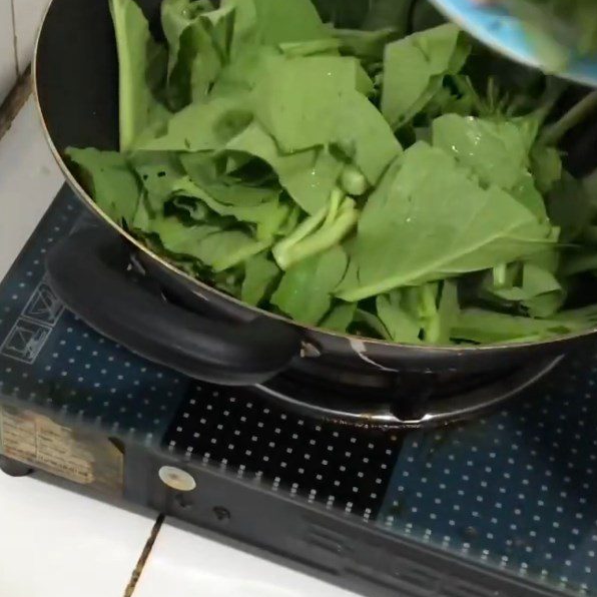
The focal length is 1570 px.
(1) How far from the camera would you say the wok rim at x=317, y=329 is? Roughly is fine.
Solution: roughly 62 cm
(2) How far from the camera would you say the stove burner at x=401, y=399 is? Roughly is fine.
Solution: roughly 73 cm
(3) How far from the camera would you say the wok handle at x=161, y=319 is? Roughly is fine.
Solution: roughly 61 cm
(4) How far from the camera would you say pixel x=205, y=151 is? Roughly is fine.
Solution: roughly 69 cm
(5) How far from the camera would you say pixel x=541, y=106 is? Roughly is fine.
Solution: roughly 76 cm
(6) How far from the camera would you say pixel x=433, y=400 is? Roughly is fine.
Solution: roughly 74 cm
